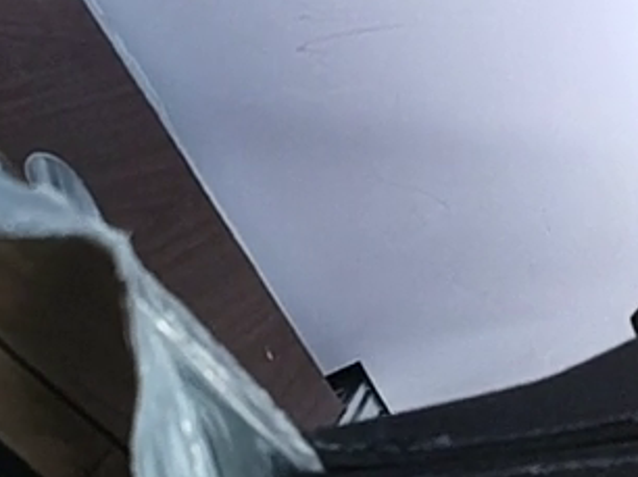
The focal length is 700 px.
**Question:** Checking: how far is point (224, 19) from point (543, 340) (cm)?
**Answer:** 47.9 cm

**Question:** At what distance from the camera does point (161, 365) appear (cm)?
**Answer:** Roughly 6.7 cm.

**Question:** Which is closer to where the photo was taken from, point (497, 365) or point (401, 436)?
**Answer:** The closer one is point (401, 436).

**Question:** What depth would a depth sensor at the camera report for point (622, 3) (cm)?
**Answer:** It's about 60.5 cm away.

**Question:** Where along the depth axis is point (543, 340), counting from the camera (cm)?
**Answer:** Somewhere near 71.5 cm.

**Question:** Depth reading at point (224, 19) (cm)?
**Answer:** Approximately 72.1 cm.

**Question:** How far away does point (572, 215) sit from the point where this was shot (cm)?
**Answer:** Point (572, 215) sits about 67.2 cm away.

**Question:** How far from point (497, 365) is point (401, 436) (cm)?
**Answer:** About 69.2 cm.

